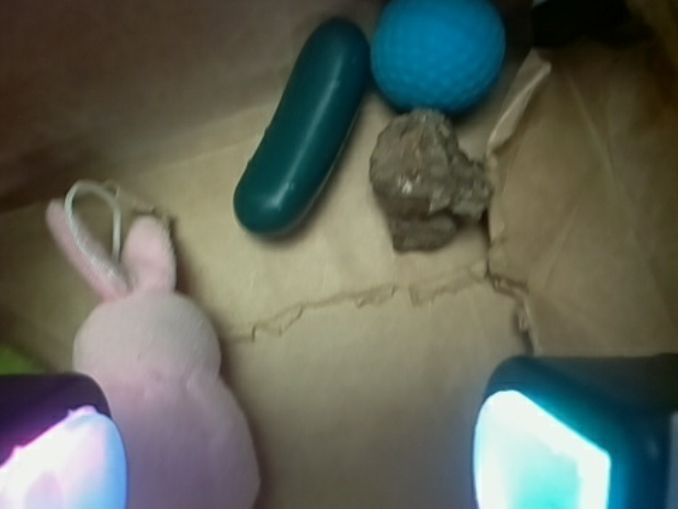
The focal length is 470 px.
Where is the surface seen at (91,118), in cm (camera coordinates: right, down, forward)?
(-8.2, -4.6, 14.5)

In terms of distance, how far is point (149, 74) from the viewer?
144 millimetres

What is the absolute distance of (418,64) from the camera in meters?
0.133

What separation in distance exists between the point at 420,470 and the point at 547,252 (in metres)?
0.079

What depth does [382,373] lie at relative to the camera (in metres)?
0.147

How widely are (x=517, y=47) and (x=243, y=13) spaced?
3.57 inches

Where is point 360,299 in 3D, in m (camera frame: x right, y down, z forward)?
(0.007, 0.014, 0.150)

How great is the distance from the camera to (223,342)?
14.6 centimetres

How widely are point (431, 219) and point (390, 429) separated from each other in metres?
0.064

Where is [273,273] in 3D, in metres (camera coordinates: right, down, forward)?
(-0.021, 0.006, 0.150)

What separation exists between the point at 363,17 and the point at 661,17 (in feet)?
0.272

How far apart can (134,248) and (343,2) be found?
102 millimetres

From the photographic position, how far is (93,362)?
0.340 feet

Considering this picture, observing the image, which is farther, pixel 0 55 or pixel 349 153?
pixel 349 153

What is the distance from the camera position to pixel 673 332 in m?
0.154

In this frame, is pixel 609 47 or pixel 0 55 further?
pixel 609 47

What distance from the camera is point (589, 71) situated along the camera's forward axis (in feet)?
0.517

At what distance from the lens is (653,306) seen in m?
0.155

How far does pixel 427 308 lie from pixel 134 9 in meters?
0.127

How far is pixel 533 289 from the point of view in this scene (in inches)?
6.04
